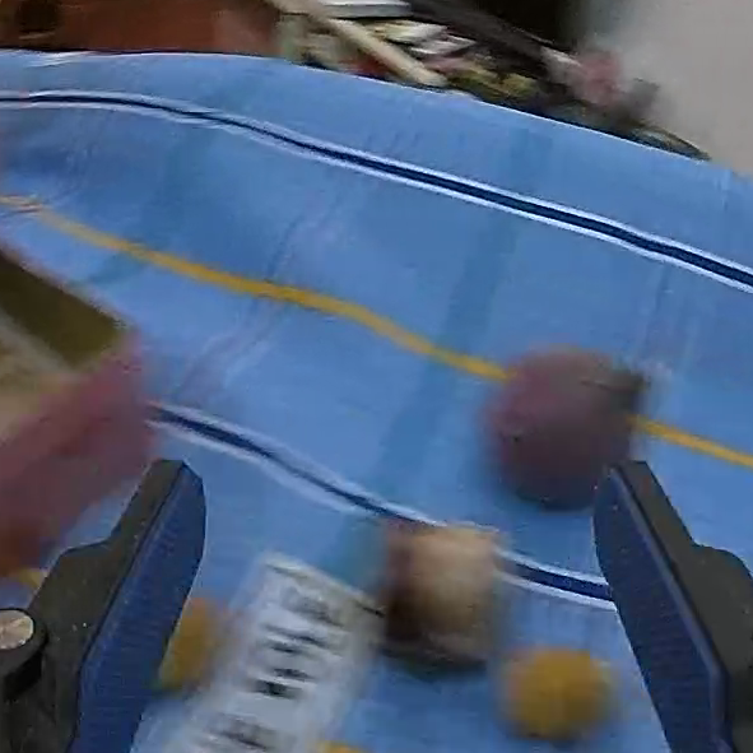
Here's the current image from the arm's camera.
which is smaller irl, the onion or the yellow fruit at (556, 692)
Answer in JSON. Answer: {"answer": "yellow fruit"}
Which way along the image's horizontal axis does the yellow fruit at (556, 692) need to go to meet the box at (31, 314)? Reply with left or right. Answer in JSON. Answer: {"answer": "left"}
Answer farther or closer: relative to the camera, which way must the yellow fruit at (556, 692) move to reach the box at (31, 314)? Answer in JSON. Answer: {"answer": "farther"}
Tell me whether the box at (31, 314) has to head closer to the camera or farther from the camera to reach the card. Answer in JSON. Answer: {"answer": "closer"}
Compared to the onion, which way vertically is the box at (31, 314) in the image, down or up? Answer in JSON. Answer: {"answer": "up"}
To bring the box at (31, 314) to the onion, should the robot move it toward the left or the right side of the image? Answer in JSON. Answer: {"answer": "right"}
